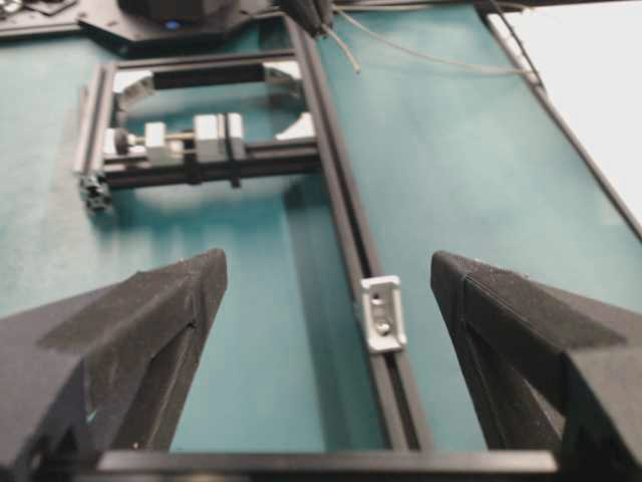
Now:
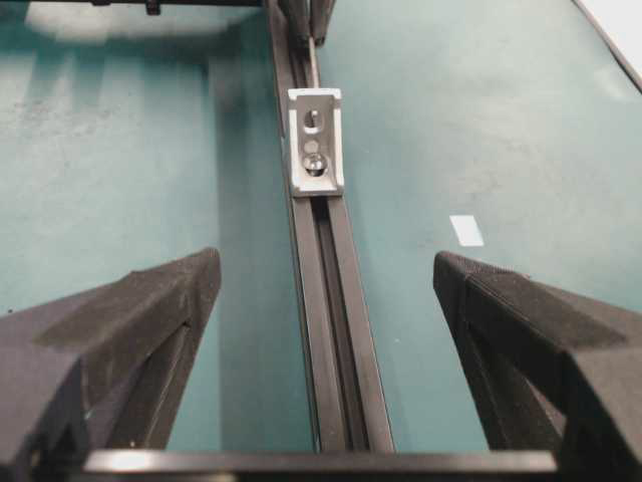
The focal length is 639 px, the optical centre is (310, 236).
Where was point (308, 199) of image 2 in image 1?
[381, 355]
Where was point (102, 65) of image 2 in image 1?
[203, 234]
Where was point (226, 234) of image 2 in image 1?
[319, 372]
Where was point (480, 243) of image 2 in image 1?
hidden
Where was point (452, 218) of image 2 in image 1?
hidden
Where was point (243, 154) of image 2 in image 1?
[320, 302]
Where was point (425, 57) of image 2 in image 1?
[447, 199]
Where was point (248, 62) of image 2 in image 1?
[311, 219]
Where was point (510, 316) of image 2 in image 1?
on the gripper
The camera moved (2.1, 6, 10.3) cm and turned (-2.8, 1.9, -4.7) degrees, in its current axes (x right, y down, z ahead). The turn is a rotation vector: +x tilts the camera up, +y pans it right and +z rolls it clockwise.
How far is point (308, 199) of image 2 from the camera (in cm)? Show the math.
In image 1: (381, 355)
Lens distortion: small
Without the rotation = (381, 355) rotated by (2.8, -1.9, 4.7) degrees = (351, 327)
Shift in y = 327 - 199 = 128 px
Pixels from centre = 327 - 236 = 91 px
Depth = (focal length × move down - pixels from centre × move ahead) / shift = (639 × 6 - 91 × 10.3) / 128 = (3834 - 937.3) / 128 = 2896.7 / 128 = 22.6 cm
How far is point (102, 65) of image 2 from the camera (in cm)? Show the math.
In image 1: (203, 234)
Lens distortion: small
Without the rotation = (203, 234) rotated by (2.8, -1.9, 4.7) degrees = (183, 193)
Shift in y = 193 - 65 = 128 px
Pixels from centre = 193 - 236 = -43 px
Depth = (focal length × move down - pixels from centre × move ahead) / shift = (639 × 6 - (-43) × 10.3) / 128 = (3834 - (-442.9)) / 128 = 4276.9 / 128 = 33.4 cm
